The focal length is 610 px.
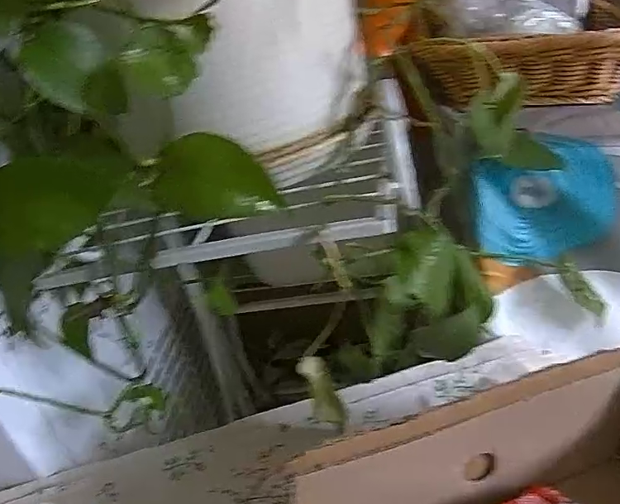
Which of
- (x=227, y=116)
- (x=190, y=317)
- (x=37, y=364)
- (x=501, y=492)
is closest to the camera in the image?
(x=501, y=492)

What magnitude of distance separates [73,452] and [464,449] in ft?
1.092

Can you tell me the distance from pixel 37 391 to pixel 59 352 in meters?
0.044

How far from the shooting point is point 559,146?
37.8 centimetres

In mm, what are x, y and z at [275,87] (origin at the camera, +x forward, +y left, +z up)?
(341, 17, 94)

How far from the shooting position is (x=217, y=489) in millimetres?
382

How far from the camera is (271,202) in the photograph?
0.954ft

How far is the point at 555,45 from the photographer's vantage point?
395mm

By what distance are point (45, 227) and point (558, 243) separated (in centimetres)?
32.6

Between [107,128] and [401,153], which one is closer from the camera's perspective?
[107,128]

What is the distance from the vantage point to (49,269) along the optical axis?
14.49 inches

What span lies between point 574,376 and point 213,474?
24.7 cm

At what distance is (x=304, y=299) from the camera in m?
0.637

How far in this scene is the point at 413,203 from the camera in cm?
35.2

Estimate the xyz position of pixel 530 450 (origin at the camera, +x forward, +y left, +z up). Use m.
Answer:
(0.291, -0.115, -0.096)

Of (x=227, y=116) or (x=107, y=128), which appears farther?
(x=227, y=116)

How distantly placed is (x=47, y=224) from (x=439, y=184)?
0.249 meters

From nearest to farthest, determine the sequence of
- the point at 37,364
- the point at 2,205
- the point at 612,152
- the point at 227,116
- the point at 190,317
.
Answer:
the point at 2,205, the point at 227,116, the point at 612,152, the point at 37,364, the point at 190,317

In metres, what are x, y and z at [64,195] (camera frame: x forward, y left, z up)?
(0.279, 0.116, 0.030)

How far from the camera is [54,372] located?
46.3 centimetres

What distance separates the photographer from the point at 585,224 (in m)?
0.393

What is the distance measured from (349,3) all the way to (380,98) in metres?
0.064
